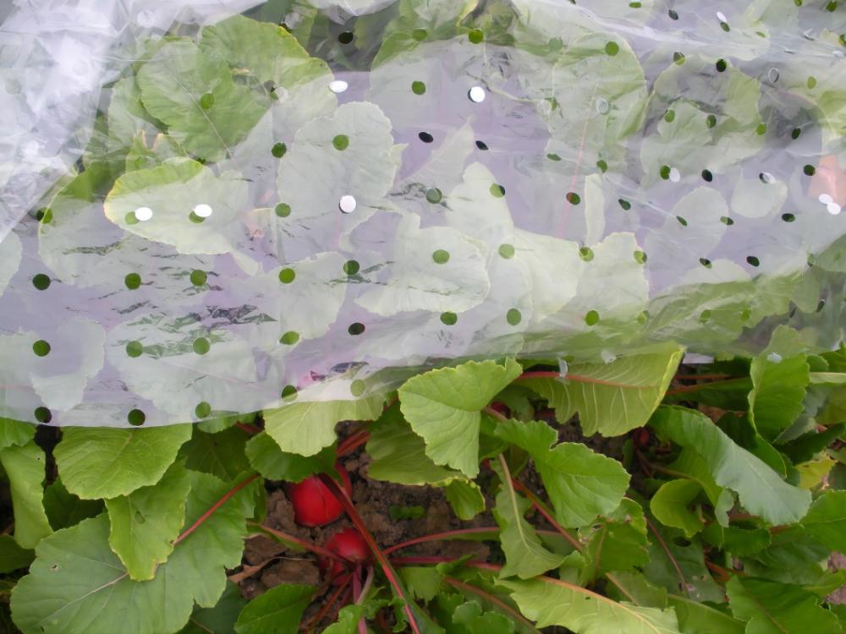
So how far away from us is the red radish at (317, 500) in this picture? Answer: Roughly 549 millimetres
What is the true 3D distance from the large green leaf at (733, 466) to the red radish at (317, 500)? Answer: Roughly 200 millimetres
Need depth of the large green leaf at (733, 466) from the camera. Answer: Roughly 468 millimetres
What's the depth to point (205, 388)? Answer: Roughly 443 millimetres
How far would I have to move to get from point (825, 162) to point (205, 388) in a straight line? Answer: Roughly 288 millimetres
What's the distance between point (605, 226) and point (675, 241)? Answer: Roughly 33 millimetres
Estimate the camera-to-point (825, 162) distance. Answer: Roughly 501 millimetres
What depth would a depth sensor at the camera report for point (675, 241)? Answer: Roughly 475 millimetres
